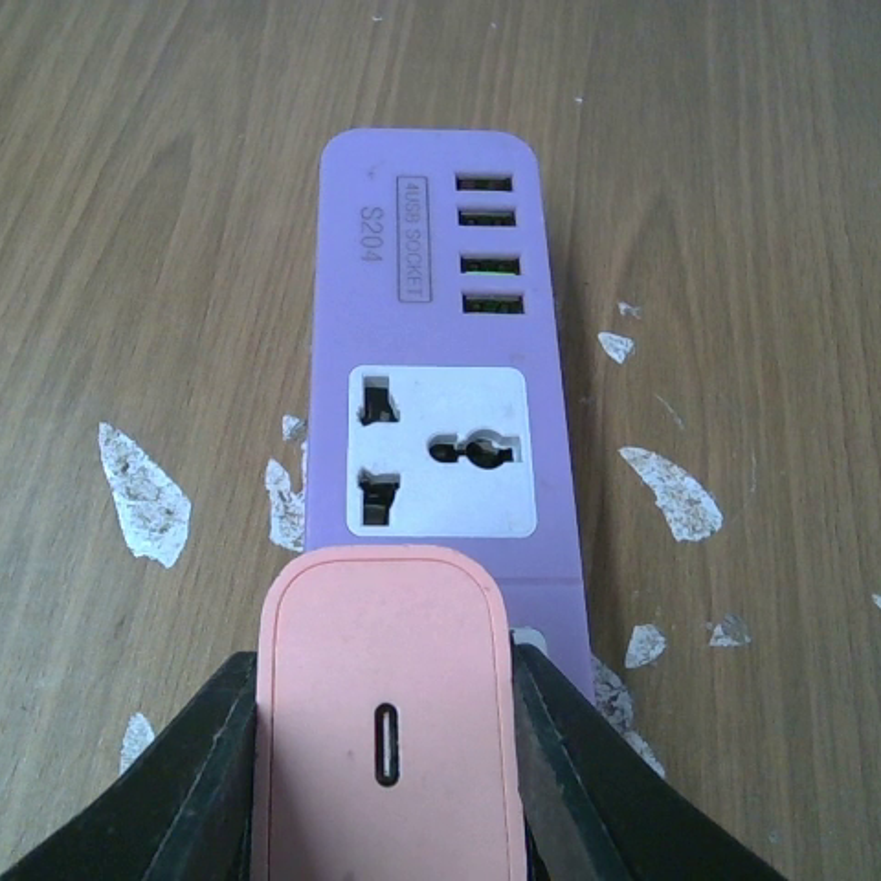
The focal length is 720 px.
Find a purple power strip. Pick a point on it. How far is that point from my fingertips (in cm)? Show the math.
Where the fingertips would meet: at (384, 690), depth ≈ 9.6 cm
Purple power strip: at (434, 256), depth ≈ 14.9 cm
Forward = object depth - fingertip depth = 14.9 - 9.6 = 5.3 cm
Right of the fingertips ≈ 1.0 cm
Down from the fingertips ≈ -7.2 cm
Total distance = √(forward² + right² + down²) = √(5.3² + 1.0² + (-7.2)²) = 9.0 cm
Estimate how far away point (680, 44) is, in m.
0.221
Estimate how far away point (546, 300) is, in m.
0.146
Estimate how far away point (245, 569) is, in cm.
15.3
